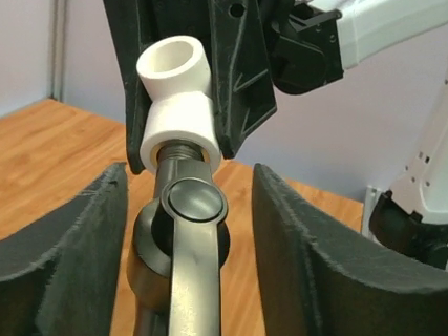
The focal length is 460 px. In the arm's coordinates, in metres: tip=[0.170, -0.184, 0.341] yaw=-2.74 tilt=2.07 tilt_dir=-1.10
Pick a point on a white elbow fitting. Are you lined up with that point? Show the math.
White elbow fitting: pixel (183, 108)
Spot straight below the gripper: (186, 183)
Gap right in the picture ≈ -0.003 m
Gap up in the picture ≈ 0.051 m
Picture right, in the arm's axes = (cos(yaw), sin(yaw)) = (cos(-2.74), sin(-2.74)) = (-0.920, -0.391)
Picture up, in the arm's axes = (-sin(yaw), cos(yaw)) = (0.391, -0.920)
Move = gap right × picture right + gap up × picture up = -0.003 × (-0.920, -0.391) + 0.051 × (0.391, -0.920) = (0.023, -0.046) m
Goal = tip + move = (0.170, -0.184) + (0.023, -0.046) = (0.193, -0.230) m
Length of the move = √(0.023² + (-0.046)²) = 0.051 m
Lined up (within 0.02 m)? 0.051 ≥ 0.02, so no
